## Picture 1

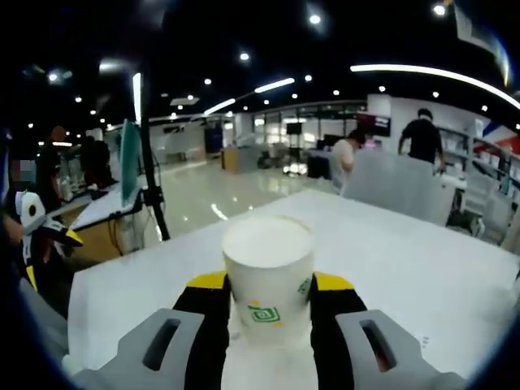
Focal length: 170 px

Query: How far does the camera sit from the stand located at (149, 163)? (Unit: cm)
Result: It's 50 cm away.
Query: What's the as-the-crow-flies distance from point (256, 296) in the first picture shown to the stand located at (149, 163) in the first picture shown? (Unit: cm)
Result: Approximately 62 cm.
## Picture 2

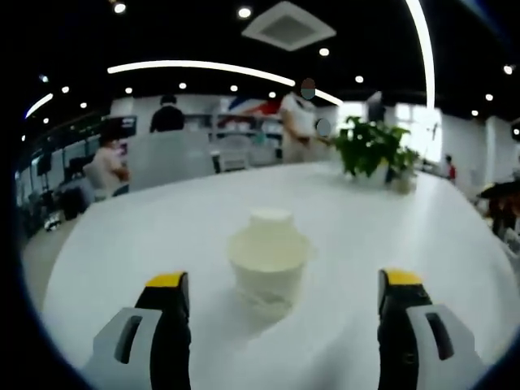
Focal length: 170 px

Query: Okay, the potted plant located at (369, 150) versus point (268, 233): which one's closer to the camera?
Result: It looks like point (268, 233) is nearer.
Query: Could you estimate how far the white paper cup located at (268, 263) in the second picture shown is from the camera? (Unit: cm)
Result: Maybe 13 cm.
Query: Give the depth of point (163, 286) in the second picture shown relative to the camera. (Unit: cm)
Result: 7 cm.
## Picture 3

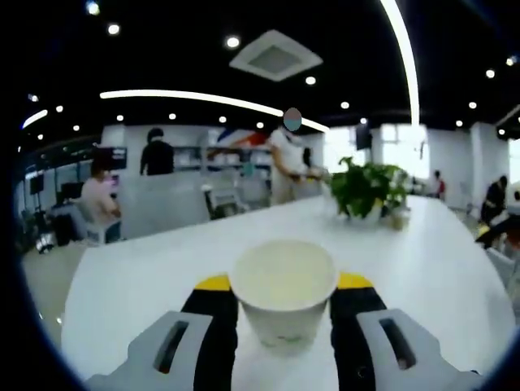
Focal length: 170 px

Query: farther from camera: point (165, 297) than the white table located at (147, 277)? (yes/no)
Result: No.
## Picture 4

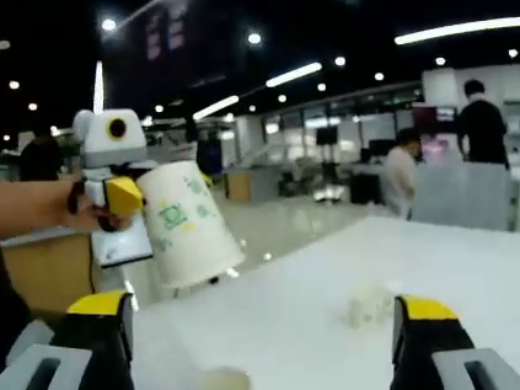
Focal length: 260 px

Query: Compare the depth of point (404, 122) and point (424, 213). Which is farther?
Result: That would be point (404, 122).
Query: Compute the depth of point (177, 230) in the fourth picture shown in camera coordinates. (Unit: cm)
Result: Around 17 cm.
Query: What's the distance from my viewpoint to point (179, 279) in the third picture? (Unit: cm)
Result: Point (179, 279) in the third picture sits about 34 cm away.
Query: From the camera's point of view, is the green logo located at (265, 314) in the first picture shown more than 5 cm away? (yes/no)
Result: Yes.
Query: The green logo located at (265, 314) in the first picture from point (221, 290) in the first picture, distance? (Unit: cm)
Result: I'd say 3 cm.
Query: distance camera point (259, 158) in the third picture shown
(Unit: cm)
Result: Looks like 581 cm.
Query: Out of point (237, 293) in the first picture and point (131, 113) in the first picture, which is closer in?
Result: That's point (237, 293) in the first picture.
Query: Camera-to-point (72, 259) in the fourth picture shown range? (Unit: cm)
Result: The camera is 151 cm from point (72, 259) in the fourth picture shown.
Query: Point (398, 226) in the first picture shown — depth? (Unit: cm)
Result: About 52 cm.
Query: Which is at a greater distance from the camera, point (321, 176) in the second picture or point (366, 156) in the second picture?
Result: It would be point (321, 176) in the second picture.
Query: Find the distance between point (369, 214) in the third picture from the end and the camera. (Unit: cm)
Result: Its depth is about 40 cm.
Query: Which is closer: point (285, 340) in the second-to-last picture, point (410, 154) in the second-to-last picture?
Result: Point (285, 340) in the second-to-last picture, I think.
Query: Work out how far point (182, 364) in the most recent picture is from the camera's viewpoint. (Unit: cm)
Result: The depth is 39 cm.
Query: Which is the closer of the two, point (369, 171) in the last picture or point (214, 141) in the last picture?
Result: Pretty sure it's point (369, 171) in the last picture.
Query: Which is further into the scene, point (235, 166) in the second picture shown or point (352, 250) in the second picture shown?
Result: Point (235, 166) in the second picture shown is further away.
